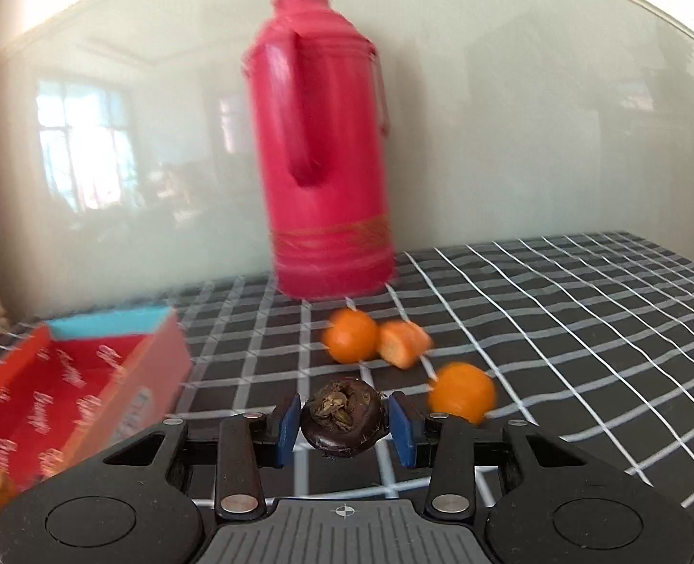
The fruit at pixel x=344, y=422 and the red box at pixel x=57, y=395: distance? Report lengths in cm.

29.9 cm

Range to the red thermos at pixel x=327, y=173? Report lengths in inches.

13.3 in

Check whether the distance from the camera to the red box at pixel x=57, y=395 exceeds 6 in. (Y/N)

Y

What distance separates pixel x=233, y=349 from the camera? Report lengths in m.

0.307 m

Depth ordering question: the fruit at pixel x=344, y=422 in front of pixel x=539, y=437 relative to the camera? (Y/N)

N

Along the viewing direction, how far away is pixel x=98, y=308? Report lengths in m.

0.447 m

